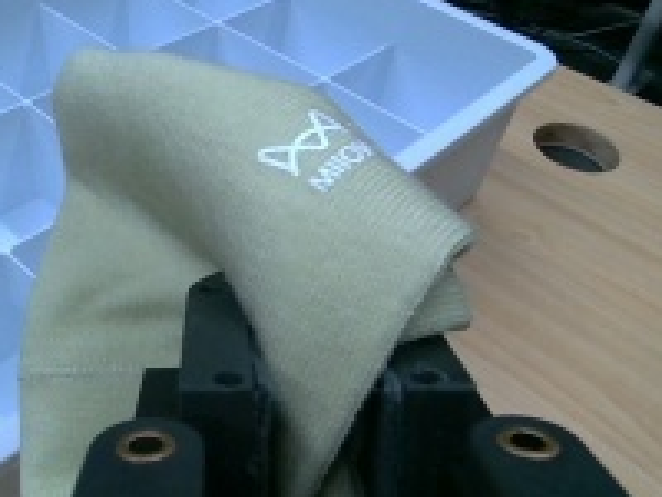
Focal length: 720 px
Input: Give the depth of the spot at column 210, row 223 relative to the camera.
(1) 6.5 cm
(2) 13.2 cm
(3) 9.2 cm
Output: (3)
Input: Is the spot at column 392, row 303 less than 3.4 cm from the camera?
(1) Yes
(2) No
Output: (2)
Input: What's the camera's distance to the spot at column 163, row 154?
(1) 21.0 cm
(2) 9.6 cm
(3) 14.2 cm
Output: (2)
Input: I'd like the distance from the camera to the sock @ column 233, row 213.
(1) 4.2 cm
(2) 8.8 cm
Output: (2)
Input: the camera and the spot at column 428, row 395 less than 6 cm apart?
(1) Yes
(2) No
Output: (2)
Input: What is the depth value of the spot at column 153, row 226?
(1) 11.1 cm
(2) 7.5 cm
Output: (1)
